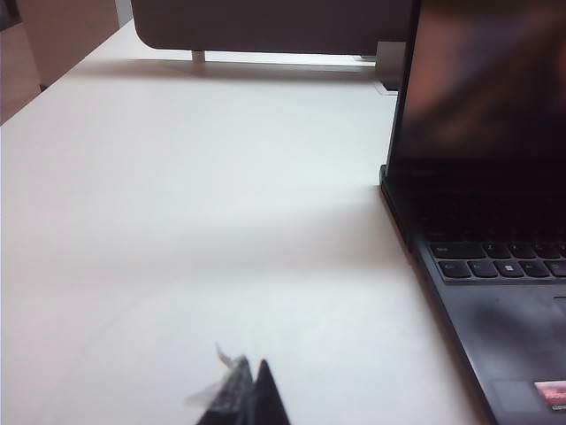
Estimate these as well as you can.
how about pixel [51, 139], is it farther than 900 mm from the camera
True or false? False
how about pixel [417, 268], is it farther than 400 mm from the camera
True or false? False
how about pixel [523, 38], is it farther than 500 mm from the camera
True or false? False
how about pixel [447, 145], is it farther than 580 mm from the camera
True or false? False
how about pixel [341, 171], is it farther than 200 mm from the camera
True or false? True
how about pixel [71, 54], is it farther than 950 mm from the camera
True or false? True
